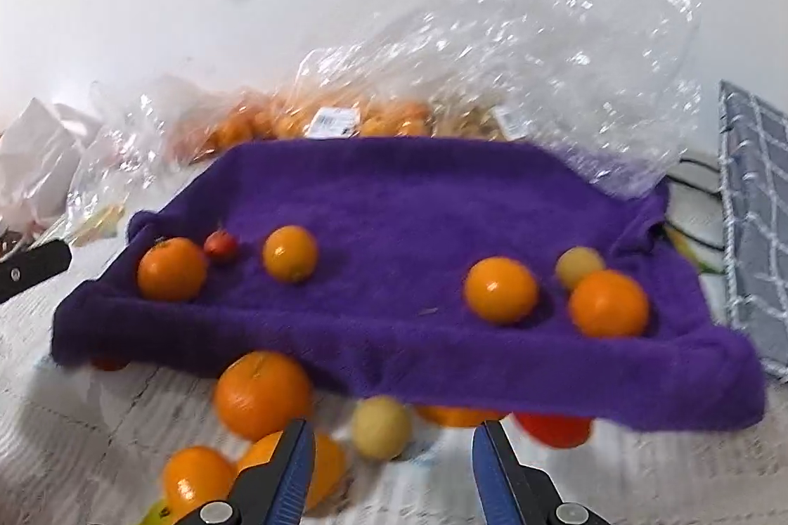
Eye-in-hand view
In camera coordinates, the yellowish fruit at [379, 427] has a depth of 16.0 cm.
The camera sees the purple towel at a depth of 29.2 cm.
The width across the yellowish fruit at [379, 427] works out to 2.3 cm.
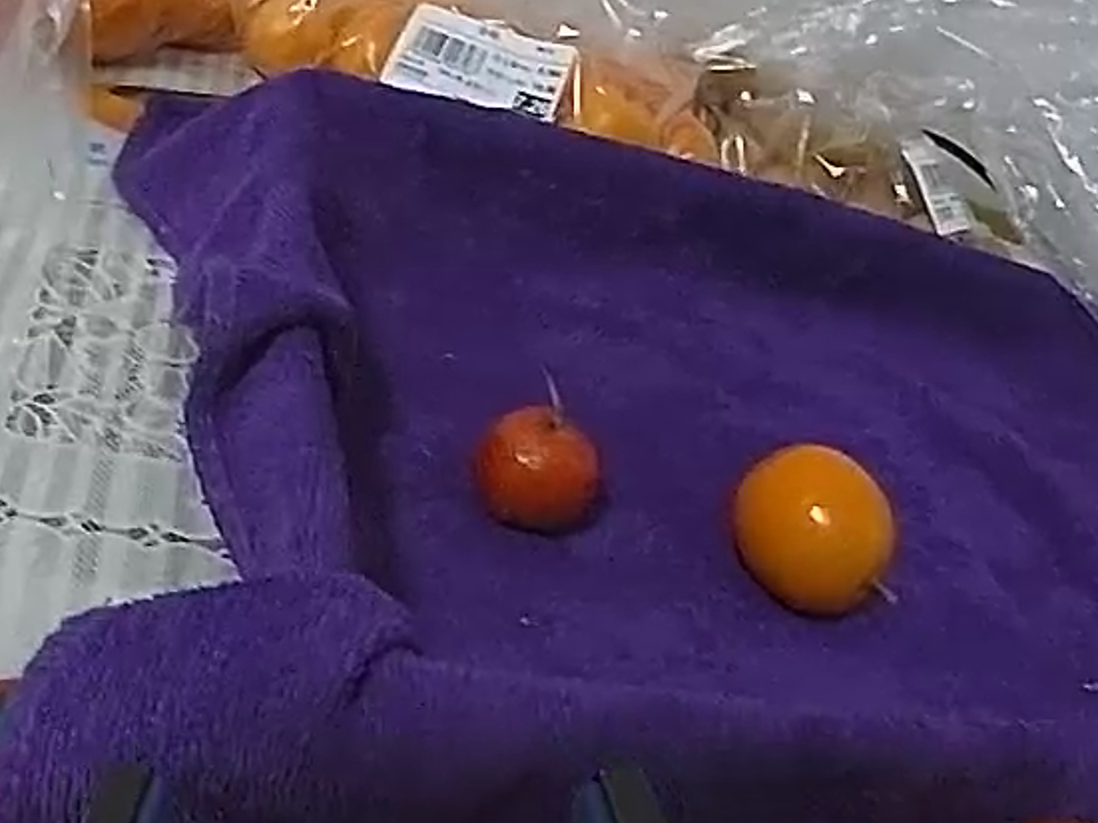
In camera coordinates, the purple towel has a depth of 14.5 cm.
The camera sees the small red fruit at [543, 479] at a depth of 22.6 cm.
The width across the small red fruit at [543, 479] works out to 2.4 cm.
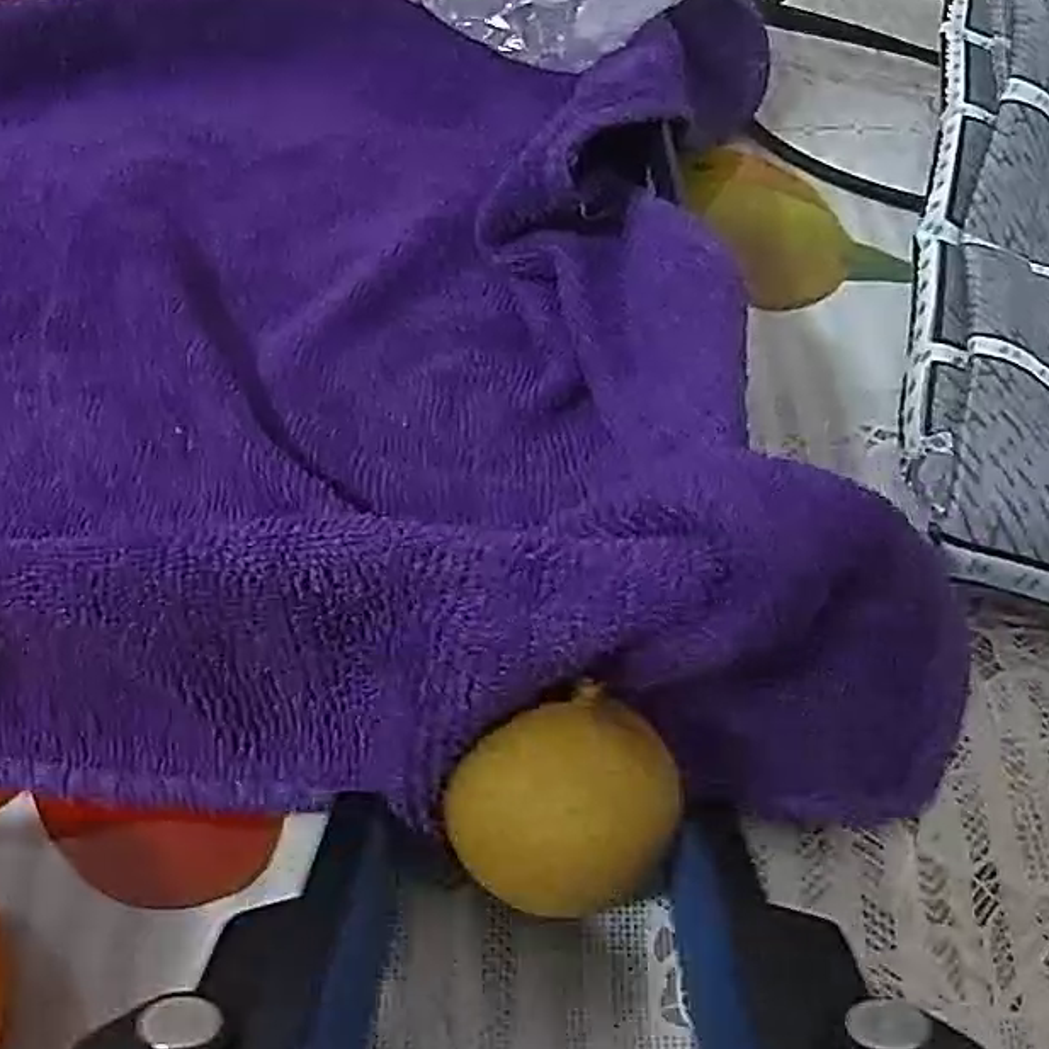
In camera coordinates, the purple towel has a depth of 17.0 cm.
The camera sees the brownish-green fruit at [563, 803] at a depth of 10.6 cm.
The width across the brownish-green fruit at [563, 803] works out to 2.5 cm.
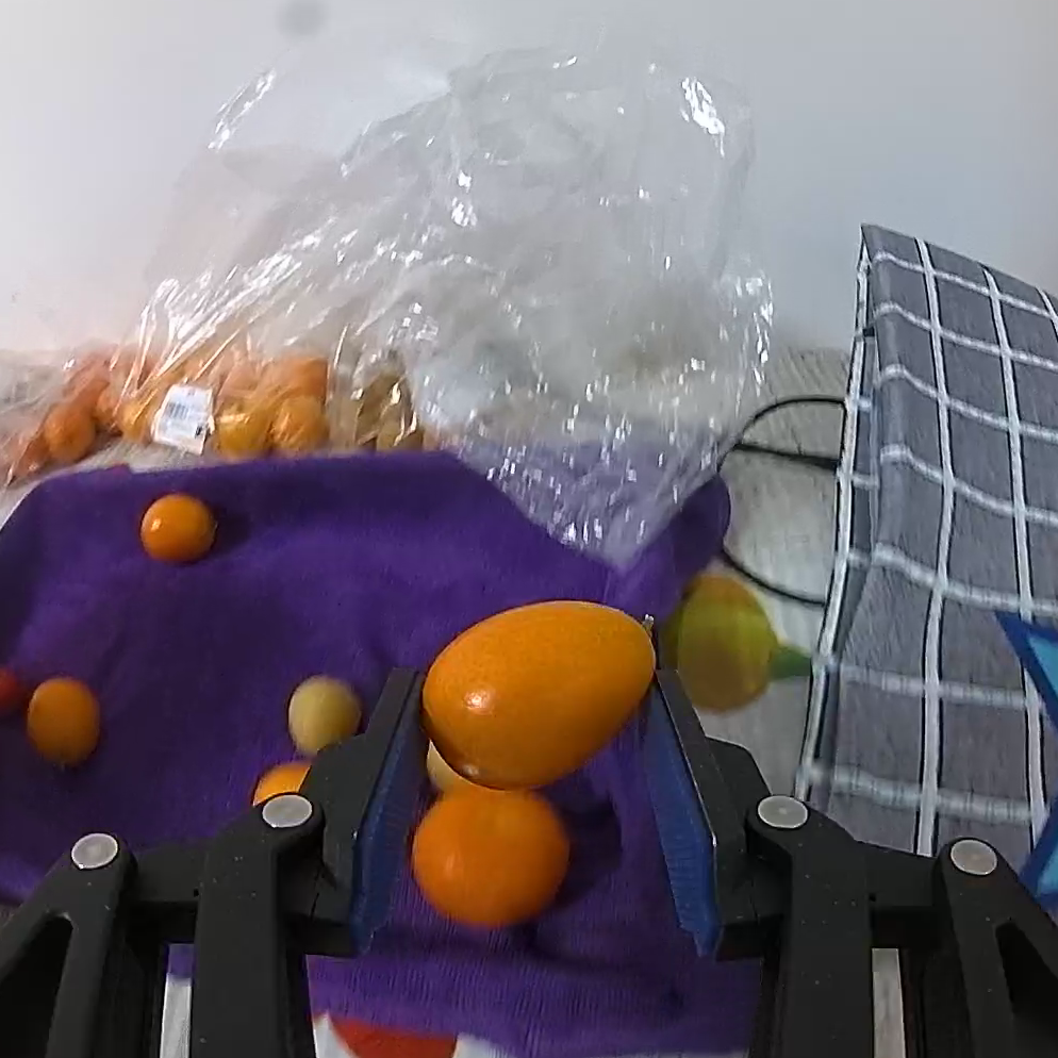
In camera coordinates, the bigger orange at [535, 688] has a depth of 10.1 cm.
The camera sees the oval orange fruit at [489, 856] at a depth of 14.7 cm.
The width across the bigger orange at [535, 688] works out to 2.9 cm.
